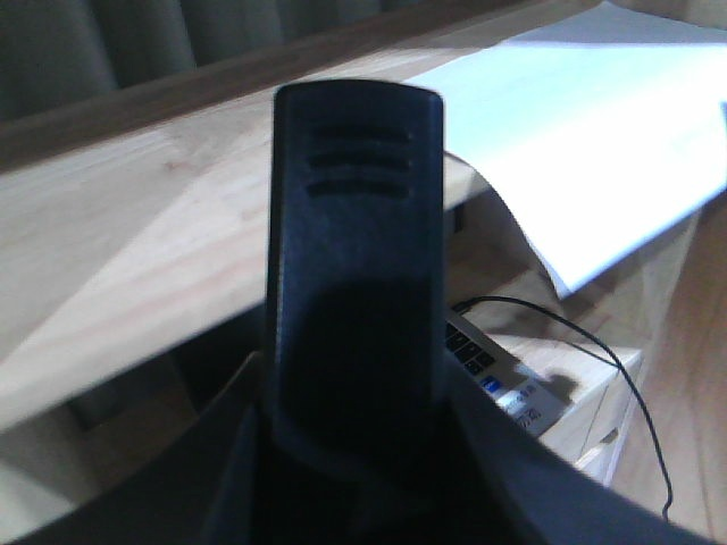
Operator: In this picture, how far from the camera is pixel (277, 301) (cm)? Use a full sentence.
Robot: The photo places pixel (277, 301) at a depth of 9 centimeters.
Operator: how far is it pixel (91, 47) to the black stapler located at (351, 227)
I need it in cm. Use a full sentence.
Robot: The direct distance between pixel (91, 47) and the black stapler located at (351, 227) works out to 53 centimeters.
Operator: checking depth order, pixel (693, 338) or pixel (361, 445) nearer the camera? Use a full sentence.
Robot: From the camera's viewpoint, the closer of pixel (693, 338) and pixel (361, 445) is pixel (361, 445).
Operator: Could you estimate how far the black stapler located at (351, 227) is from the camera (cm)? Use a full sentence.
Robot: Measured from the camera, the black stapler located at (351, 227) is 9 centimeters away.
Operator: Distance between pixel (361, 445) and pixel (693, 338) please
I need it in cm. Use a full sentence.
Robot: The estimated distance from pixel (693, 338) to pixel (361, 445) is 65 centimeters.
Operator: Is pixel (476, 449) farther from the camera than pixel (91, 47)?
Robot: no
